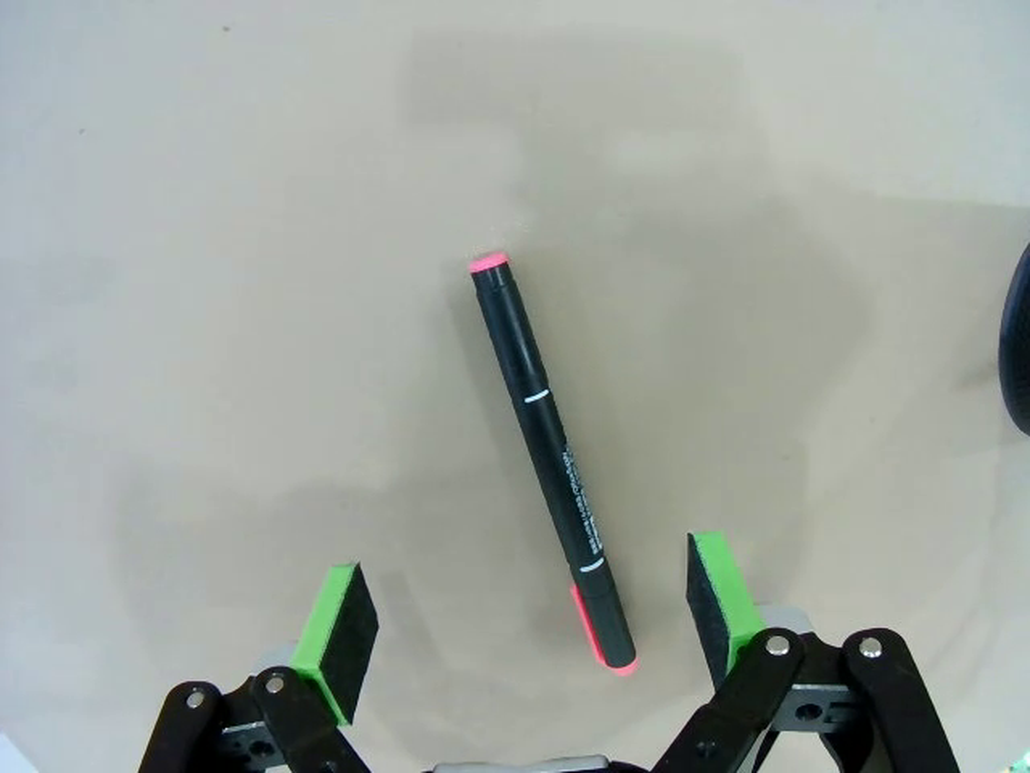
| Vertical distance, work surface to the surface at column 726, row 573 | 42 mm |
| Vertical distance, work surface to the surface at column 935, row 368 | 0 mm |
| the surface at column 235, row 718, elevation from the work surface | 80 mm |
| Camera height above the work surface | 140 mm |
